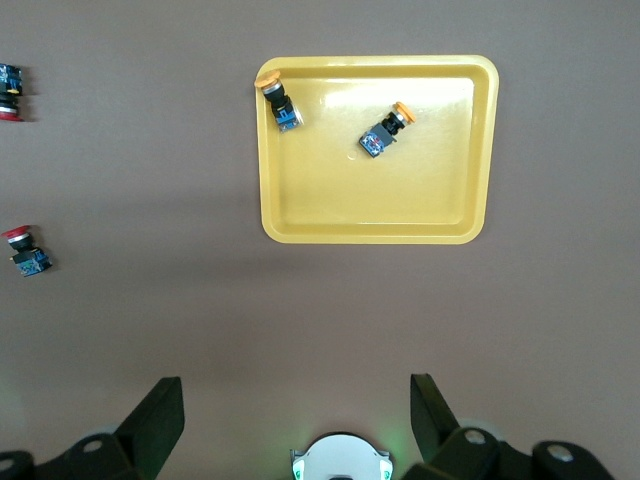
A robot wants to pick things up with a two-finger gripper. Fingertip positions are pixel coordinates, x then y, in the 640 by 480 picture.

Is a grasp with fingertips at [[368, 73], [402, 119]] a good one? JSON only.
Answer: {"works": false, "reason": "finger_hits_object"}

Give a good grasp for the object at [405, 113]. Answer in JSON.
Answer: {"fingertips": [[373, 116], [399, 145]]}

